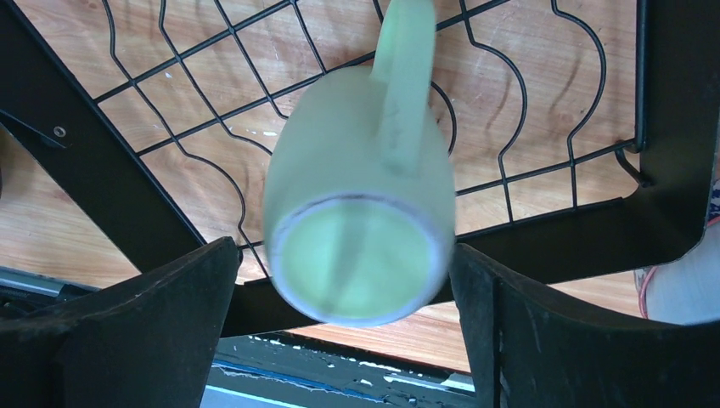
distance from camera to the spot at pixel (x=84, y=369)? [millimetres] 67 mm.
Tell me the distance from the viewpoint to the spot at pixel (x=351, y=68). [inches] 7.0 in.
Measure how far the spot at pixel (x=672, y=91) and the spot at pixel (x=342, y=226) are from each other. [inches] 5.9 in.
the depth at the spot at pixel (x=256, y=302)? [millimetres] 261 mm.
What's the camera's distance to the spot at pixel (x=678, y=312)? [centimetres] 16.5 cm.
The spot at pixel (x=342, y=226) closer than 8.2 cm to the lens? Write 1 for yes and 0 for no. 0
